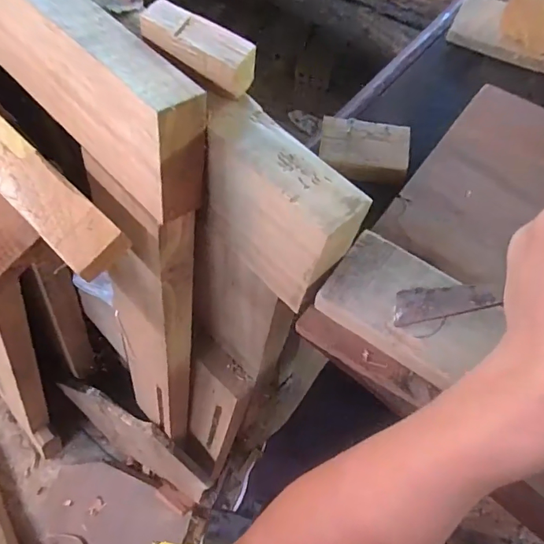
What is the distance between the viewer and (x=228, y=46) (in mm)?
271

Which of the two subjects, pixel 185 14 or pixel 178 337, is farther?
pixel 178 337

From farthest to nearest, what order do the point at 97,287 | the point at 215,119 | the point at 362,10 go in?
the point at 362,10
the point at 97,287
the point at 215,119

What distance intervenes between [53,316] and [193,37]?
500 mm

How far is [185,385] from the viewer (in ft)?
1.952

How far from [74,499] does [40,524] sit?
91mm

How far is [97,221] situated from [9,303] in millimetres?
348

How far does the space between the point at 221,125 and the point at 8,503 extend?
3.247 feet

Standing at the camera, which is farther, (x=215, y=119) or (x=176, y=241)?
(x=176, y=241)

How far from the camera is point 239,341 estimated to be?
1.611 ft

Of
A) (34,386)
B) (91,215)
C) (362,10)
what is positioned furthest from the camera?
(362,10)

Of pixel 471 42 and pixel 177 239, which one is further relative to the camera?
pixel 471 42

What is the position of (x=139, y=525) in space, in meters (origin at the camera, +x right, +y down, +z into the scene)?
(-0.263, 0.504, 0.873)

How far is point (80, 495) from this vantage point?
0.884m

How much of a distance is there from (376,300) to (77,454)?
2.944 ft

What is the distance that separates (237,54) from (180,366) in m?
0.348

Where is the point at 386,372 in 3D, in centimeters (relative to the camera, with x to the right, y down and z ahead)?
(7.7, 6.7, 30.7)

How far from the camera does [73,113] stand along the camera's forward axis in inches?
12.79

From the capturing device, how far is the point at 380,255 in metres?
0.307

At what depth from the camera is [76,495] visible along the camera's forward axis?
34.80 inches

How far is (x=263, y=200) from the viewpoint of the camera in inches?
10.80

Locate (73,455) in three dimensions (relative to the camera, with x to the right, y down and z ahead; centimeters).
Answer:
(-43.0, 39.6, 95.1)

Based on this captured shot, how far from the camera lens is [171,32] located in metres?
0.274
